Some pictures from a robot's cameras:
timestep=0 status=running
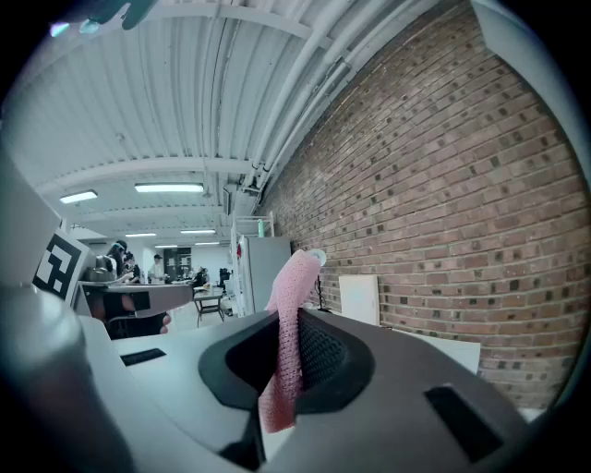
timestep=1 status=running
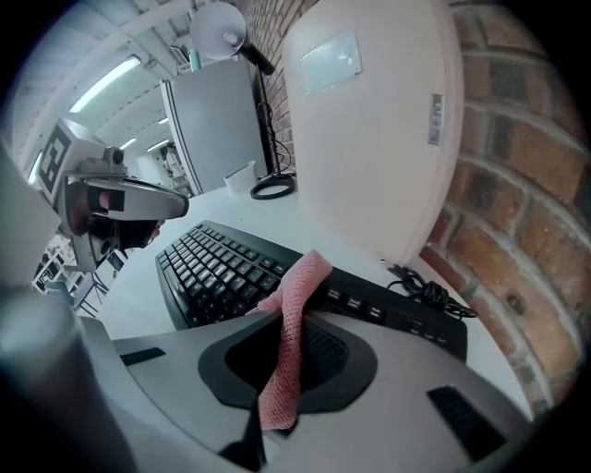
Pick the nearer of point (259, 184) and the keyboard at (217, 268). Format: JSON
{"result": "keyboard at (217, 268)"}
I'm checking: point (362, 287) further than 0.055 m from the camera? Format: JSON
{"result": true}
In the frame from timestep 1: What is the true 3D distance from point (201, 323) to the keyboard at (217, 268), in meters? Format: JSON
{"result_m": 0.07}
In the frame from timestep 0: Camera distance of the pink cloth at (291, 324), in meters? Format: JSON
{"result_m": 0.09}
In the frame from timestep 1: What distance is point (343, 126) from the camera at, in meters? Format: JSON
{"result_m": 0.12}
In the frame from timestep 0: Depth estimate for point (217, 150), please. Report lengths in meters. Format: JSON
{"result_m": 1.74}
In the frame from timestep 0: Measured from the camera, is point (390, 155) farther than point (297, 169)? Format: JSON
{"result": false}
